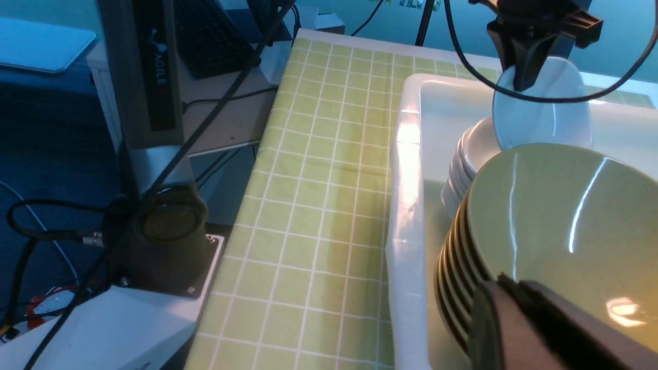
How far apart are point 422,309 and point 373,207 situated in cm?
26.3

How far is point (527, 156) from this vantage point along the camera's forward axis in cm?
43.3

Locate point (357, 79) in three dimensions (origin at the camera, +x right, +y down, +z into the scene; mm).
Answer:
(34, -197, 806)

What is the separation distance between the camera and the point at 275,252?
53.9 cm

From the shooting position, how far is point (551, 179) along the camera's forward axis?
0.438 m

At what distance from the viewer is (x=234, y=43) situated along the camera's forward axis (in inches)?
40.38

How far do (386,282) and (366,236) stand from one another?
0.221ft

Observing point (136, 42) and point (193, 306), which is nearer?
point (136, 42)

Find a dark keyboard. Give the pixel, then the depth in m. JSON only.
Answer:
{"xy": [208, 41], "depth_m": 1.022}

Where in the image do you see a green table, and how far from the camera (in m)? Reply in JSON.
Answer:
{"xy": [308, 221], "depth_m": 0.575}

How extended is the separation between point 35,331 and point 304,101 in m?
0.469

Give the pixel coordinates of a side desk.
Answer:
[226,110]

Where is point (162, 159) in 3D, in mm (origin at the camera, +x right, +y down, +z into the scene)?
(-143, -28, 383)

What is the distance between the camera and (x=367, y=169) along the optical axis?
653 millimetres

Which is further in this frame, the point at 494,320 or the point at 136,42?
the point at 136,42

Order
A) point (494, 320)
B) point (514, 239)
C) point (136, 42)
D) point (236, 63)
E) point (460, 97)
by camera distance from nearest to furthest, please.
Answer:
point (494, 320)
point (136, 42)
point (514, 239)
point (460, 97)
point (236, 63)

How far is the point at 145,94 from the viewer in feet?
1.101

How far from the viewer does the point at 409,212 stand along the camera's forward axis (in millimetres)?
420

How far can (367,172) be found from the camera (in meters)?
0.648

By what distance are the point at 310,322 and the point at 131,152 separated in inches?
9.57
